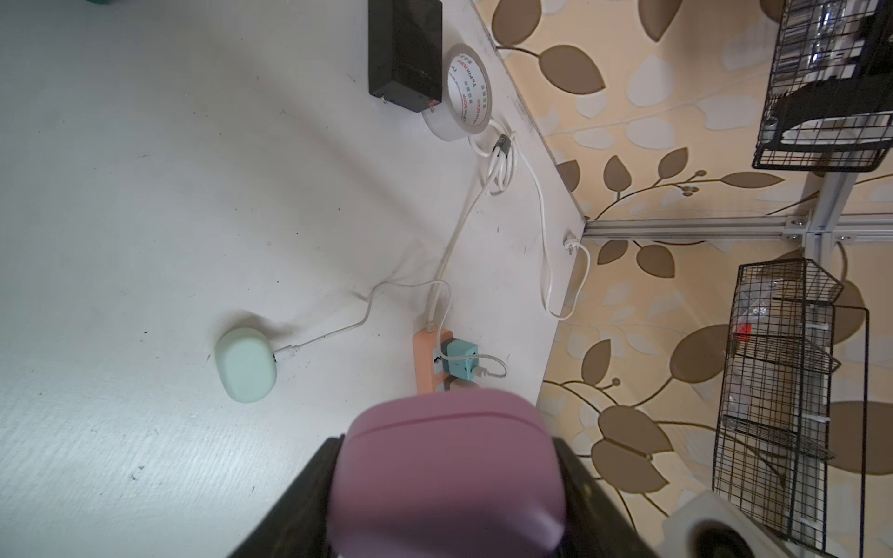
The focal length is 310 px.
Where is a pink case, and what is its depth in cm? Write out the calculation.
Position in the image: (448, 479)
Edges: (334, 473), (560, 473)
Apparent size = 560 − 334 = 226 px
True size ≈ 5.2 cm
Depth = focal length × true size / apparent size = 310 × 5.2 / 226 = 7.1 cm
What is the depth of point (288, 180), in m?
0.293
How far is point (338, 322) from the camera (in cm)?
34.2
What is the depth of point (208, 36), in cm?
24.4
